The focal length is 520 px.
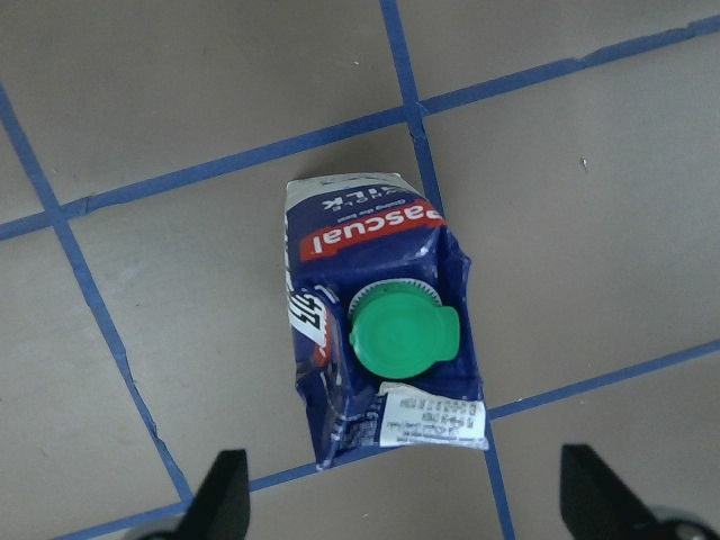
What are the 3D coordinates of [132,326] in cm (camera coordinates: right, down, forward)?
(-15.8, 3.9, 35.9)

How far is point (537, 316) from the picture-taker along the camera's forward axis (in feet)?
1.27

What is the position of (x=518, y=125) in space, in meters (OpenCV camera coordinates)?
(0.102, -0.095, 0.342)

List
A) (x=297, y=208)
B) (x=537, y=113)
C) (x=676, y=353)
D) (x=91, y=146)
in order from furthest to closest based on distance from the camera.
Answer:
(x=676, y=353) > (x=537, y=113) > (x=91, y=146) > (x=297, y=208)

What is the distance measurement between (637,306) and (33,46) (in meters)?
0.44

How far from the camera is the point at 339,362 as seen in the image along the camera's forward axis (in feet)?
0.57

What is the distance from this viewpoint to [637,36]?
0.33m

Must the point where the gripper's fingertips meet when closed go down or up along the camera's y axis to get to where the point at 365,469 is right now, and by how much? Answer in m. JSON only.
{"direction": "down", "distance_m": 0.101}

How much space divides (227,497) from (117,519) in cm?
35.2

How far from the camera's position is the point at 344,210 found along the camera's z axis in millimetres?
203

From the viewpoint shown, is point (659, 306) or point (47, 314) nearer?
point (47, 314)

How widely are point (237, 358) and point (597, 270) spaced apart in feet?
0.88

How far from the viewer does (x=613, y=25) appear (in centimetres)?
32.9

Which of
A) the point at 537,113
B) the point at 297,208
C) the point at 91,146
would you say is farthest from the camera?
the point at 537,113

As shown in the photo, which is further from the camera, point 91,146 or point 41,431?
point 41,431

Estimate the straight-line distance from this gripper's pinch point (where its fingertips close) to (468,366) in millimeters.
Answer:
37

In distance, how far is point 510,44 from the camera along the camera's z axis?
1.071 feet

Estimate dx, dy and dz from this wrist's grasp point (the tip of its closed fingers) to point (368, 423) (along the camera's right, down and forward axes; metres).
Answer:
(-0.010, -0.006, 0.015)

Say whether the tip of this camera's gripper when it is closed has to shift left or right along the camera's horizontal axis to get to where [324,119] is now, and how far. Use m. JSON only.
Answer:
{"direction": "left", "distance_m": 0.036}

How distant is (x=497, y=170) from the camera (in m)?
0.35

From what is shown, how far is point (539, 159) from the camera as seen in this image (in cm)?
35.1

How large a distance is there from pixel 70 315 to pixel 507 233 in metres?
0.30

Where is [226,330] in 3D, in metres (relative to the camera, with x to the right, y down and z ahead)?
(-0.095, 0.042, 0.367)

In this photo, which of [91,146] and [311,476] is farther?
[311,476]

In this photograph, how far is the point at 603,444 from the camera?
43.0 centimetres

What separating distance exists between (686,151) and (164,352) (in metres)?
0.39

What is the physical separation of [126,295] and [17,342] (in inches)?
3.26
